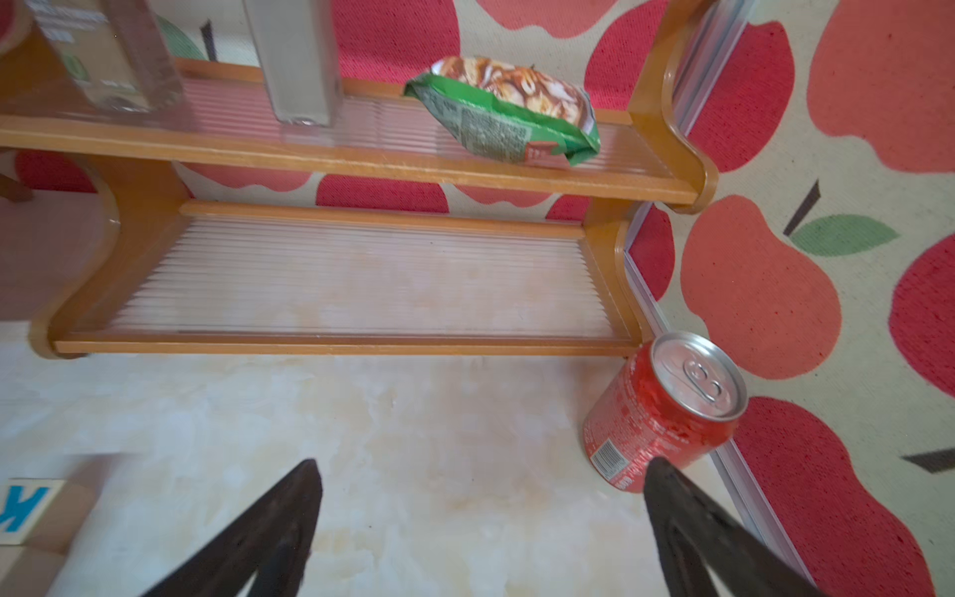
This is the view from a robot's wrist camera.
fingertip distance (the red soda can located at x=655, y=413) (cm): 14.6
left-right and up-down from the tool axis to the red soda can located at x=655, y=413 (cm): right by 10.4, then down by 5.9
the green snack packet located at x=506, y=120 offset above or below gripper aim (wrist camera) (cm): up by 8.4
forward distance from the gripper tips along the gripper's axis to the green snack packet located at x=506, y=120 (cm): 15.9
